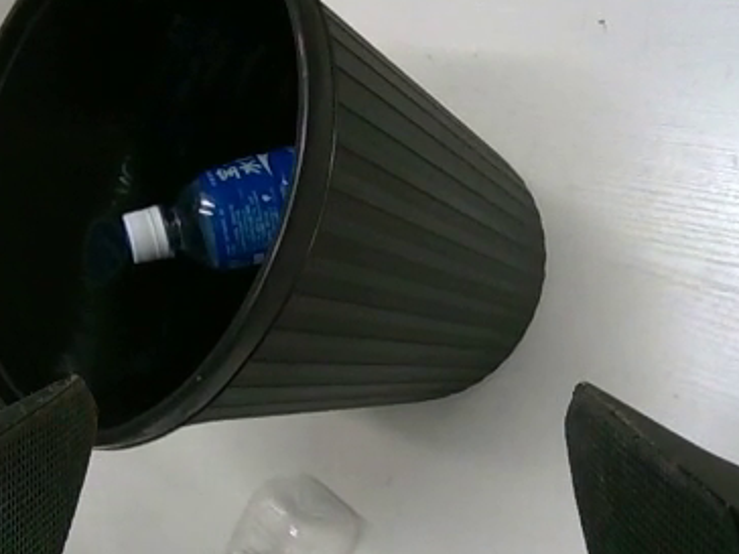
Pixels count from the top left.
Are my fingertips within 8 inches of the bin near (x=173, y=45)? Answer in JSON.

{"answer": false}

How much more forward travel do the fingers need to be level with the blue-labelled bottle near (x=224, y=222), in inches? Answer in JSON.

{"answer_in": 9.1}

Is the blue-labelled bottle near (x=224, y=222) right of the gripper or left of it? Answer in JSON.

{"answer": "left"}

